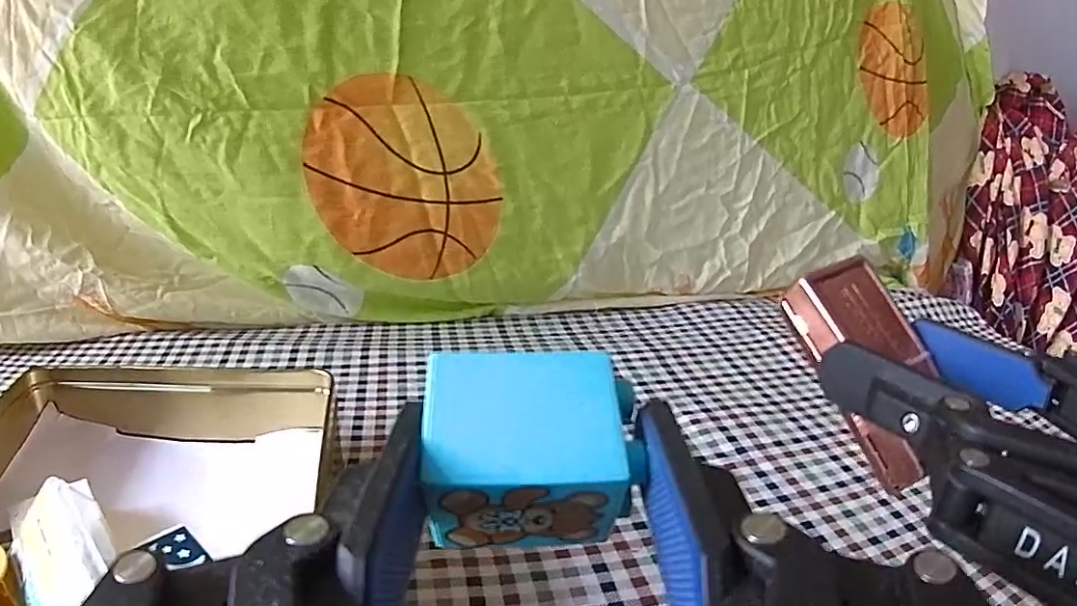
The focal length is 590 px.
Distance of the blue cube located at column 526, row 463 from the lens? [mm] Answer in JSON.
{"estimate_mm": 101}
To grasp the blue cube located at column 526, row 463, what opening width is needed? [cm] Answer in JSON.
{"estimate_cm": 3.7}
